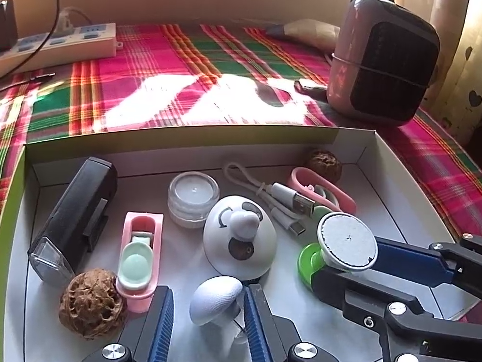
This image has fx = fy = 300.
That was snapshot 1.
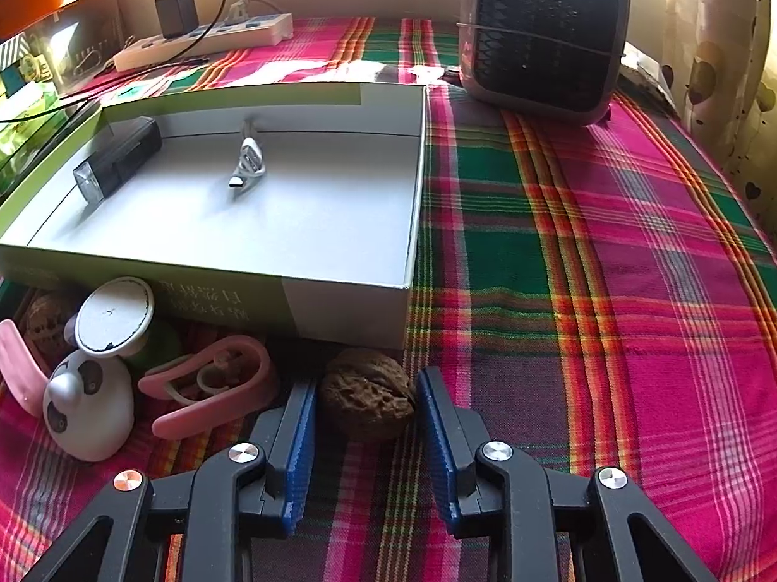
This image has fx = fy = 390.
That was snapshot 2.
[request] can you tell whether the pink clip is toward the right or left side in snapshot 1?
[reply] right
